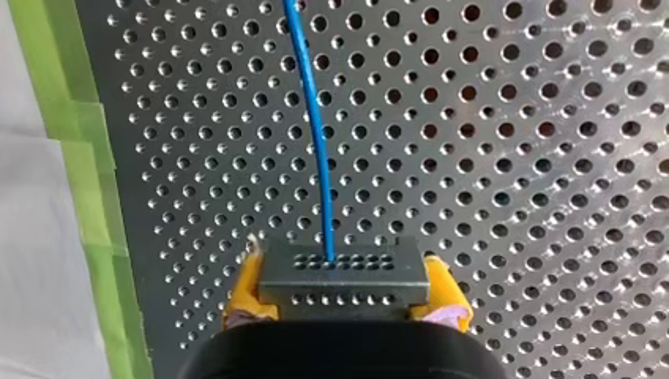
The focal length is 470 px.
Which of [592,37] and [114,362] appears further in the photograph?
[114,362]

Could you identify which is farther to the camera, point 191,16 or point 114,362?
point 114,362

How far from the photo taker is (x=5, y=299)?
427 millimetres

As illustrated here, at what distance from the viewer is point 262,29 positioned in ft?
0.886

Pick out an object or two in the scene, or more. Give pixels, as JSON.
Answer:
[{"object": "grey connector block", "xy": [343, 275]}, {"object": "blue cable", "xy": [316, 135]}]

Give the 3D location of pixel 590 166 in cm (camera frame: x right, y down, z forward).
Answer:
(13.7, -2.0, 25.7)

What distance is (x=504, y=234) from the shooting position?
0.928 feet

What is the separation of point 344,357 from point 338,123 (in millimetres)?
215

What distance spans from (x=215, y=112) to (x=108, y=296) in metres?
0.187

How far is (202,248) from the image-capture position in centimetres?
33.8

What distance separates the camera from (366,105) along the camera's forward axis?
0.272m

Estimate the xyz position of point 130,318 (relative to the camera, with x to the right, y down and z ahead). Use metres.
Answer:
(-0.165, 0.092, 0.382)

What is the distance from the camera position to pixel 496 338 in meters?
0.309

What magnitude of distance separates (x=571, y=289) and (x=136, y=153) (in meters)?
0.290

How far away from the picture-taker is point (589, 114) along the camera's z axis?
0.246m

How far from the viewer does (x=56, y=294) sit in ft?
1.314

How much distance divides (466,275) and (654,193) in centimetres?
11.0

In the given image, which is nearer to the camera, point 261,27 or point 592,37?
point 592,37
